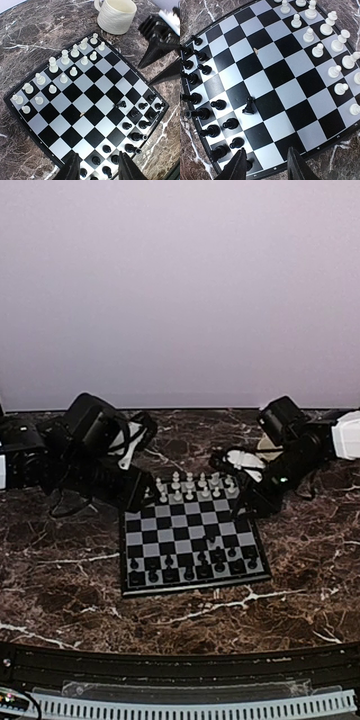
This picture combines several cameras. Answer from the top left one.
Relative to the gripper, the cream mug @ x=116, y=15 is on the right.
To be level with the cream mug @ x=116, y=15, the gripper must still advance 27.1 cm.
